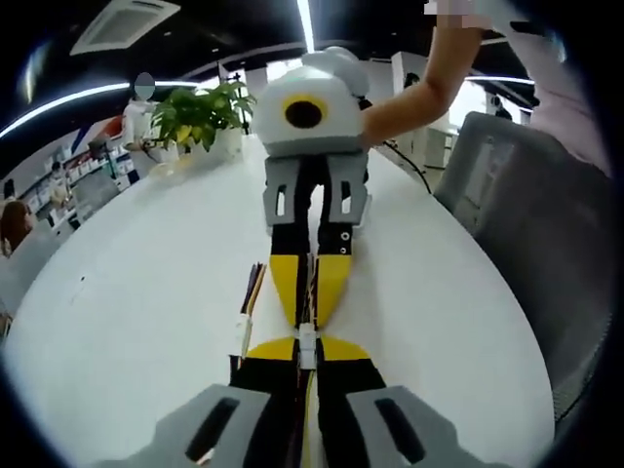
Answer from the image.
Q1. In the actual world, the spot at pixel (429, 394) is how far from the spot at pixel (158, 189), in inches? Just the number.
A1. 30.6

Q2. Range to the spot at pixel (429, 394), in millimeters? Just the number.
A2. 82

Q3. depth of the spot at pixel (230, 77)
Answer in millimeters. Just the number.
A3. 1567

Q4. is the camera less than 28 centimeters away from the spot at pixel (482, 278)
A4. yes

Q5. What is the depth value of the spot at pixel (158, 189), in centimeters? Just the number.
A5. 53.1

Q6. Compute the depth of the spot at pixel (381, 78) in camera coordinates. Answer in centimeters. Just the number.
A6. 394.8

